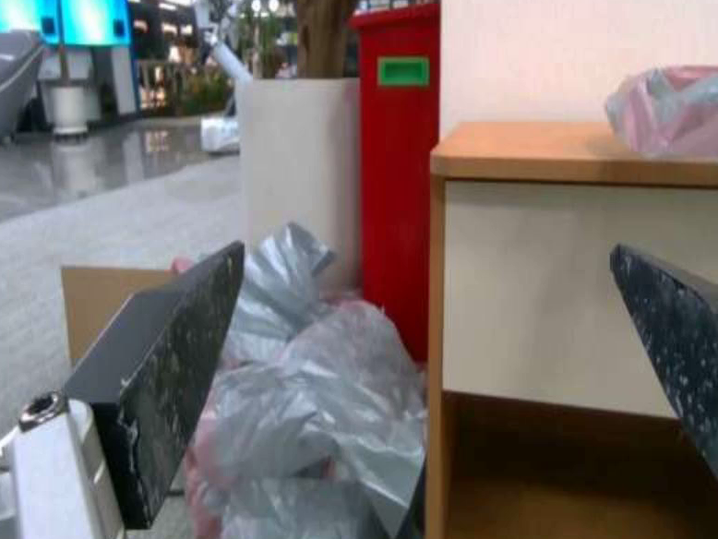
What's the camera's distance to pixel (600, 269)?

Pixel (600, 269) has a depth from the camera of 345 millimeters.

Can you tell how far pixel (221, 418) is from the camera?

The estimated depth of pixel (221, 418) from the camera is 545 millimeters.

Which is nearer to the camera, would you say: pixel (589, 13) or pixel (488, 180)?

Of pixel (589, 13) and pixel (488, 180), nearest the camera position is pixel (488, 180).

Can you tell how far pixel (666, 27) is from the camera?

The distance from the camera to pixel (666, 27) is 583 millimeters.

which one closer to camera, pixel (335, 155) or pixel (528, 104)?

Between pixel (335, 155) and pixel (528, 104), the lens is nearest to pixel (528, 104).

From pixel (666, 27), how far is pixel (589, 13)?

The Euclidean distance from pixel (666, 27) to pixel (589, 13) measures 104 millimeters.

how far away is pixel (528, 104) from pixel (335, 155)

In the real scene, pixel (335, 155) and pixel (528, 104) are separated by 448 millimeters, point to point.

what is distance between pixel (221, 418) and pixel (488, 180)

The direct distance between pixel (221, 418) and pixel (488, 180) works out to 376 millimeters.

